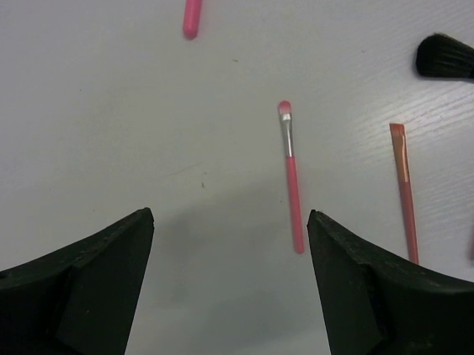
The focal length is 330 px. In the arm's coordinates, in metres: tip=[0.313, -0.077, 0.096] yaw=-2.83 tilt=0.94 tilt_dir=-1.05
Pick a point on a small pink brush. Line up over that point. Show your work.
Small pink brush: at (285, 109)
Where the gripper would land: (268, 205)
Gap right in the image ≈ 0.014 m
Gap up in the image ≈ 0.066 m
Image right, in the arm's axes = (cos(yaw), sin(yaw)) = (cos(-2.83), sin(-2.83)) = (-0.952, -0.307)
Image up, in the arm's axes = (-sin(yaw), cos(yaw)) = (0.307, -0.952)
Move = gap right × image right + gap up × image up = 0.014 × (-0.952, -0.307) + 0.066 × (0.307, -0.952) = (0.007, -0.067) m
Goal = tip + move = (0.313, -0.077) + (0.007, -0.067) = (0.320, -0.144) m
Distance to move = √(0.007² + (-0.067)²) = 0.067 m
Lined up to begin with (within 0.02 m)? 0.067 ≥ 0.02, so no
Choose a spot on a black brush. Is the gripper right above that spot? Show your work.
Black brush: at (444, 57)
Where the gripper would land: (268, 205)
Gap right in the image ≈ 0.112 m
Gap up in the image ≈ 0.089 m
Image right, in the arm's axes = (cos(yaw), sin(yaw)) = (cos(-2.83), sin(-2.83)) = (-0.952, -0.307)
Image up, in the arm's axes = (-sin(yaw), cos(yaw)) = (0.307, -0.952)
Move = gap right × image right + gap up × image up = 0.112 × (-0.952, -0.307) + 0.089 × (0.307, -0.952) = (-0.079, -0.119) m
Goal = tip + move = (0.313, -0.077) + (-0.079, -0.119) = (0.234, -0.196) m
Distance to move = √((-0.079)² + (-0.119)²) = 0.143 m
Lined up (within 0.02 m)? 0.143 ≥ 0.02, so no
